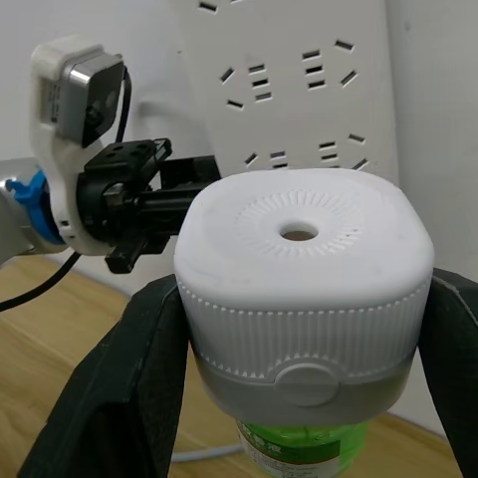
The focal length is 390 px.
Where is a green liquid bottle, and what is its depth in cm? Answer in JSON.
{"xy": [302, 452], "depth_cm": 10.2}
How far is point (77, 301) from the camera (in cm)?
51.1
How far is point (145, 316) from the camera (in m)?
0.07
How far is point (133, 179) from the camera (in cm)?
19.7
